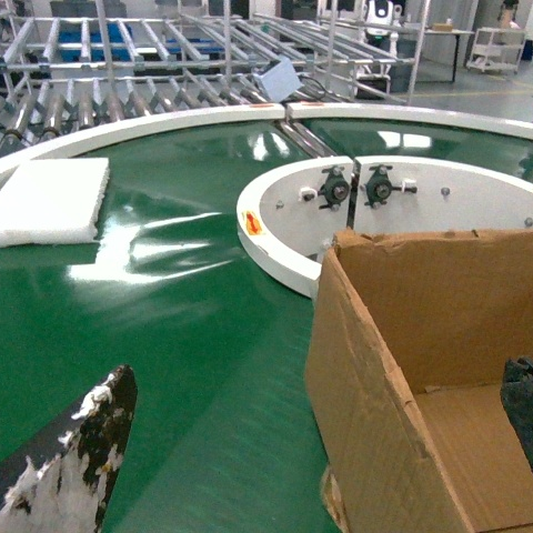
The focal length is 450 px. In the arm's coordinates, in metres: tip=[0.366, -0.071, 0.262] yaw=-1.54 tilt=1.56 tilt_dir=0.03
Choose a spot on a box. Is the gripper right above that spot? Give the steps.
Box: at (424, 313)
Going straight down, the gripper lands: below the image
Error right in the image ≈ 0.131 m
Error up in the image ≈ 0.272 m
Image right, in the arm's axes = (cos(yaw), sin(yaw)) = (cos(-1.54), sin(-1.54)) = (0.031, -1.000)
Image up, in the arm's axes = (-sin(yaw), cos(yaw)) = (1.000, 0.031)
Move = error right × image right + error up × image up = 0.131 × (0.031, -1.000) + 0.272 × (1.000, 0.031) = (0.276, -0.123) m
Target = tip + move = (0.366, -0.071) + (0.276, -0.123) = (0.642, -0.194) m
Distance to move = √(0.276² + (-0.123)²) = 0.302 m
Lined up (within 0.02 m)? 0.302 ≥ 0.02, so no
